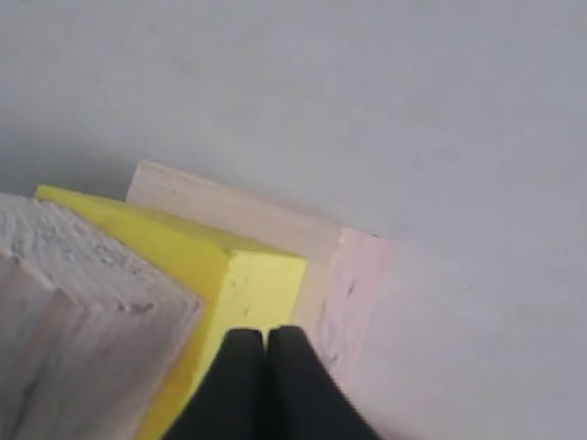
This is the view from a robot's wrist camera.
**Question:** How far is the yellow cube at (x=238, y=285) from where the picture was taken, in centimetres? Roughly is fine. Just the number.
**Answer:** 17

